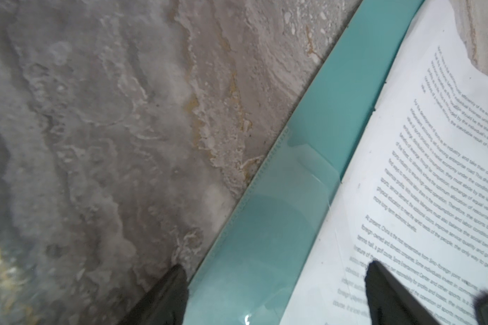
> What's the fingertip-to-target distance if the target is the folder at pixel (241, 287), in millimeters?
26 mm.
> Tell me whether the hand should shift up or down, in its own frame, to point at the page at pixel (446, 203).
Down.
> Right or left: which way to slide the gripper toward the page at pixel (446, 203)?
Right.
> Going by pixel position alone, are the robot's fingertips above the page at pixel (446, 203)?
No.
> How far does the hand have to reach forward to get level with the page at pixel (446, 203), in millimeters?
82 mm.
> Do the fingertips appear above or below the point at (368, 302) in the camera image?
Above.
